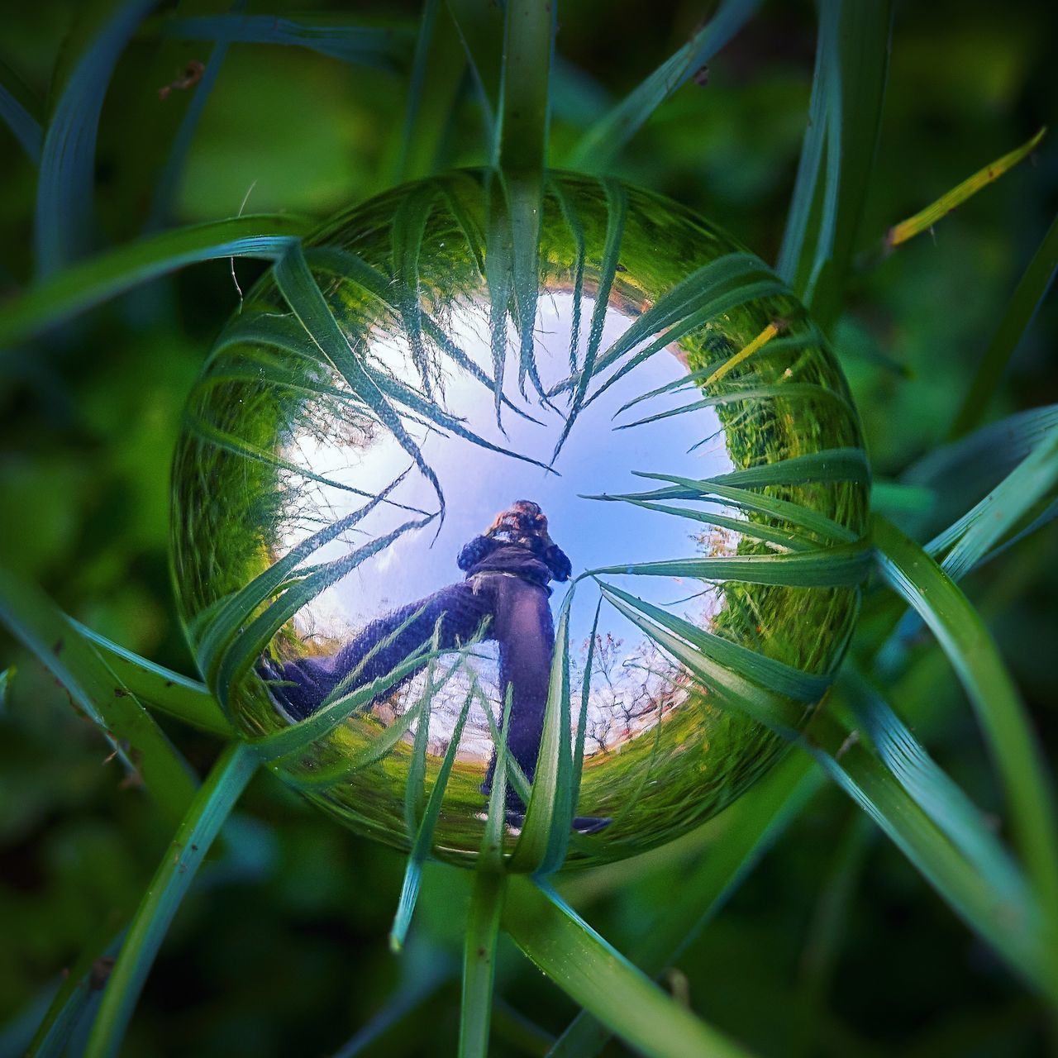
Prompt: teleop here, will the glass sphere at (517, 509) fit between the pads at 20cm open?
Response: Yes

